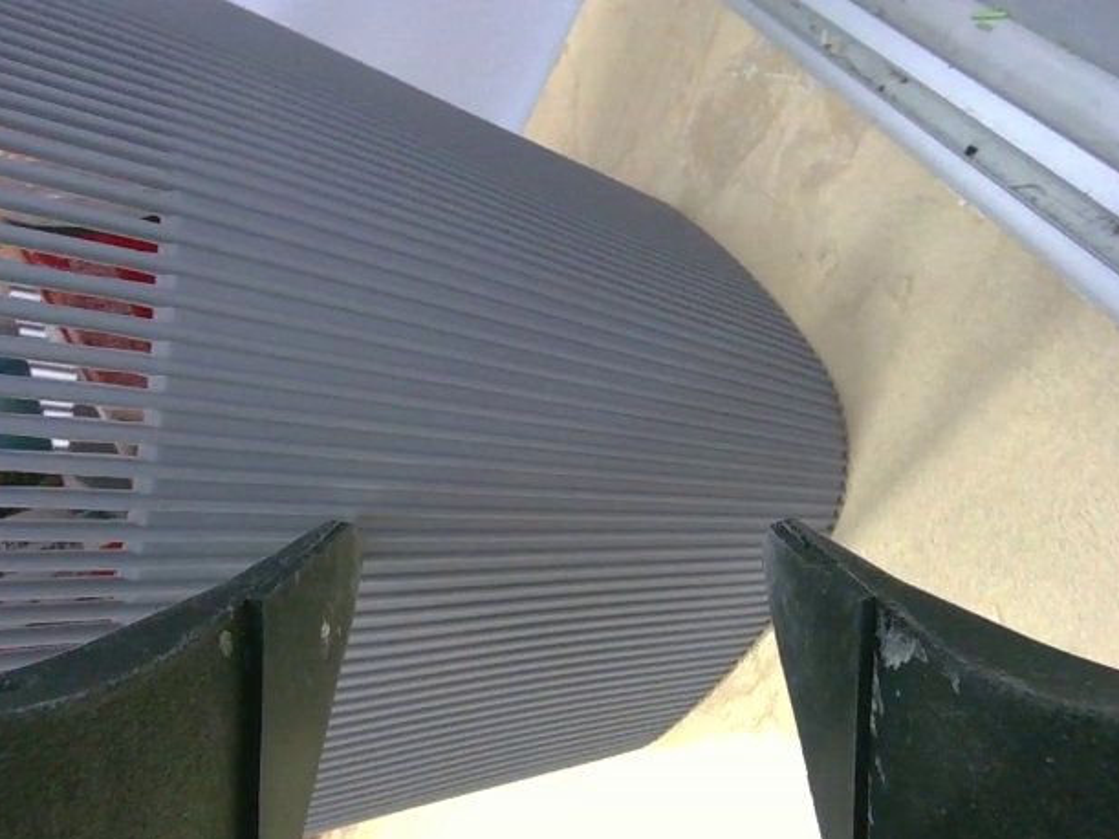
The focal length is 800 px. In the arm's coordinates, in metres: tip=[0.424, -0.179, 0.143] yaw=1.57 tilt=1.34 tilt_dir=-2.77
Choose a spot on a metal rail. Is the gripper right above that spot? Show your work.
Metal rail: at (1059, 165)
Where the gripper would land: (951, 567)
Offset right in the picture ~ 0.043 m
Offset up in the picture ~ 0.103 m
Picture right, in the arm's axes = (cos(yaw), sin(yaw)) = (cos(1.57), sin(1.57)) = (0.001, 1.000)
Picture up, in the arm's axes = (-sin(yaw), cos(yaw)) = (-1.000, 0.001)
Move = offset right * picture right + offset up * picture up = 0.043 * (0.001, 1.000) + 0.103 * (-1.000, 0.001) = (-0.103, 0.043) m
Target = tip + move = (0.424, -0.179) + (-0.103, 0.043) = (0.321, -0.136) m
Distance to move = sqrt((-0.103)**2 + 0.043**2) = 0.112 m
Lined up (within 0.02 m)? 0.112 >= 0.02, so no
